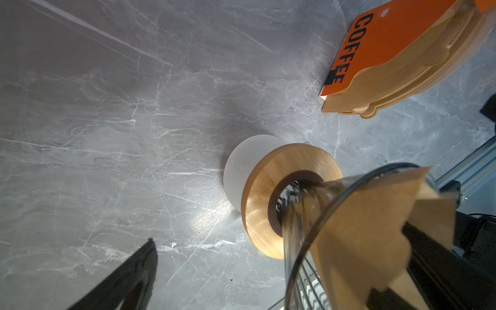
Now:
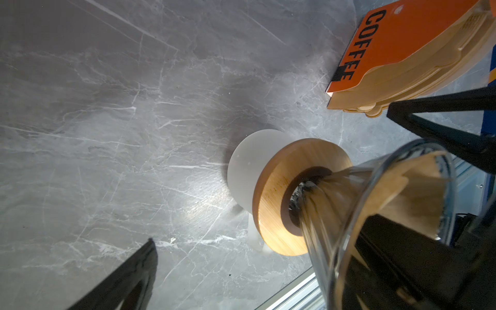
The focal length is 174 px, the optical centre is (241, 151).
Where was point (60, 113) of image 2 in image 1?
[68, 128]
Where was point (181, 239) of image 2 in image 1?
[182, 244]
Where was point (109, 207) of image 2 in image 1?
[114, 213]
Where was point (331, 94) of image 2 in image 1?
[324, 97]
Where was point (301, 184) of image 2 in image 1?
[288, 187]
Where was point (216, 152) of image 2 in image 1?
[212, 158]
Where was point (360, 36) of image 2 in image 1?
[350, 39]
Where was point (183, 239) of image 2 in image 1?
[183, 244]
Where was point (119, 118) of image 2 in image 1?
[121, 130]
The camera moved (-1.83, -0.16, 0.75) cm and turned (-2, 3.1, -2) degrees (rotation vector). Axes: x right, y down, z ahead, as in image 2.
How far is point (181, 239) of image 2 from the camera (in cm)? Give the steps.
Match in image 1: (182, 244)
Lens distortion: small, but non-square pixels can throw off triangulation
Depth ≈ 22.4 cm
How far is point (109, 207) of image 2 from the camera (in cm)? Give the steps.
Match in image 1: (114, 213)
Lens distortion: small
Corrected for the turn = (114, 213) rotated by (2, -3.1, 2) degrees = (98, 204)
Shift in x = 98 - 109 = -11 px
Pixels from centre = 98 - 241 = -143 px
Depth = (focal length * move right - pixels from centre * move ahead) / shift = (174 * (-1.83) - (-143) * 0.75) / (-11) = (-318.42 - (-107.25)) / (-11) = -211.17 / (-11) = 19.2 cm
